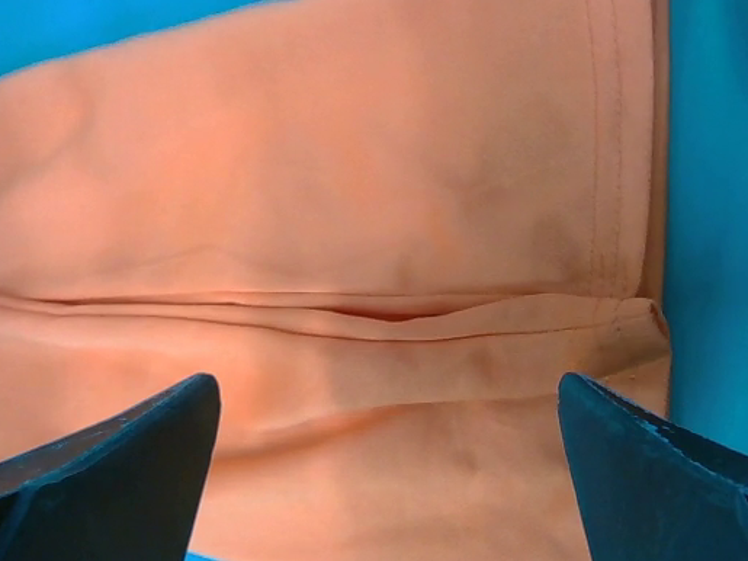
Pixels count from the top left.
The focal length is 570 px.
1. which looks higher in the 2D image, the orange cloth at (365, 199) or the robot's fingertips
the orange cloth at (365, 199)
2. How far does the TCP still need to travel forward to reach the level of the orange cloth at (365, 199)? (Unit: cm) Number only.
7.3
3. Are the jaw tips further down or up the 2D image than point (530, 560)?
up
